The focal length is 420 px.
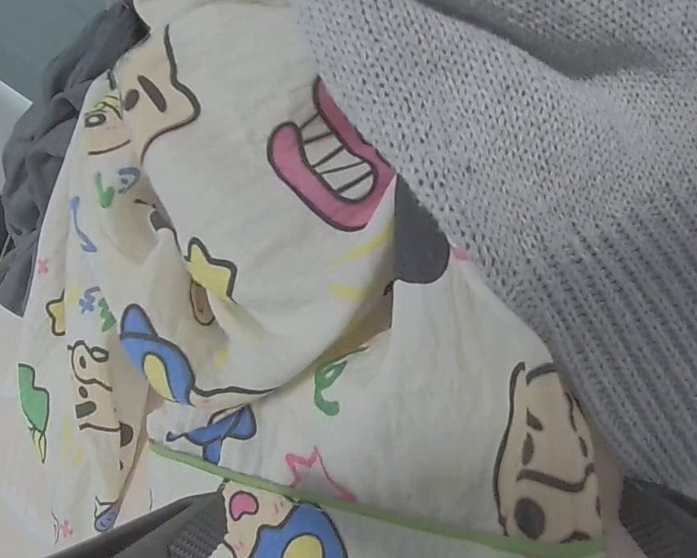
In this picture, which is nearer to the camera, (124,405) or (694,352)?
(694,352)

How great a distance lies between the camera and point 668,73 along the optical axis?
6.7cm

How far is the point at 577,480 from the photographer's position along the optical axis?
75 mm

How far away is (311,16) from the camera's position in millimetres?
93

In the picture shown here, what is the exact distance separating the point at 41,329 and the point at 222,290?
0.134 metres

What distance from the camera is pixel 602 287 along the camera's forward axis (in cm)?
7.6

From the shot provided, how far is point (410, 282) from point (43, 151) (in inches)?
9.85

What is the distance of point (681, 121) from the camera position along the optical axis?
0.067 meters

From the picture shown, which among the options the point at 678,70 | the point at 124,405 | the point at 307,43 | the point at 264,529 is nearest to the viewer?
the point at 678,70

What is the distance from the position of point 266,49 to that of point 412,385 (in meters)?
0.090

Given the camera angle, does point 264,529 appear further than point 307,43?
Yes

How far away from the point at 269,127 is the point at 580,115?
2.91 inches

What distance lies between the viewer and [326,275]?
0.332ft

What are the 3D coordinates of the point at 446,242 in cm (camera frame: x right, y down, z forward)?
(2.2, -0.8, 9.1)

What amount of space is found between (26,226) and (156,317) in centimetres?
19.7

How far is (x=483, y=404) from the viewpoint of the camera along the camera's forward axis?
8.7cm

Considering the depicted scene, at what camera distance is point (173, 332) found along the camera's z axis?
11.5 centimetres

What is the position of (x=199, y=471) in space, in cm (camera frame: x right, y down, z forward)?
(-5.1, 6.3, 13.1)

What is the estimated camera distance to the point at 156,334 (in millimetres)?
116

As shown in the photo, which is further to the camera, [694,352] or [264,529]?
[264,529]

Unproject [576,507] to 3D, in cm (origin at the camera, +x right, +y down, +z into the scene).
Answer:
(4.7, 4.9, 7.5)

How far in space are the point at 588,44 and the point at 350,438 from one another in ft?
0.352

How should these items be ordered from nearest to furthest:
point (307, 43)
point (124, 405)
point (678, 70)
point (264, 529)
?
point (678, 70) → point (307, 43) → point (264, 529) → point (124, 405)
